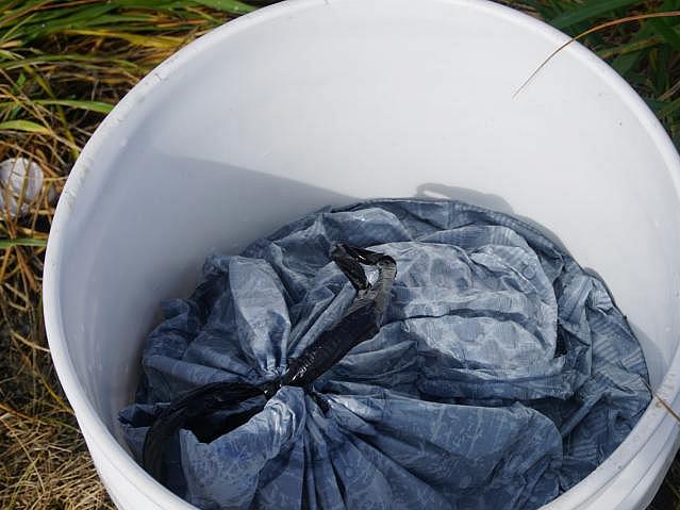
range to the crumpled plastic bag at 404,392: 688 mm
